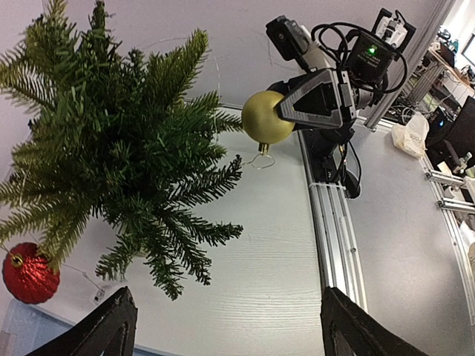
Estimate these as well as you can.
If a grayscale depth render shows close things white and distant things black, which would be whiter, the gold bauble located at <263, 125> or the red bauble located at <30, 279>?
the red bauble
If this photo were printed as a transparency, would the red bauble located at <30, 279> appear on the right or left when viewed face-up?
left
If we keep only the pixel columns to the right of the red bauble located at <30, 279>'s center, is the gold bauble located at <263, 125>'s center kept?
yes
If something moved straight from the lens to each object at the same pace, which trip, to the gold bauble located at <263, 125> or the red bauble located at <30, 279>, would be slower?
the gold bauble
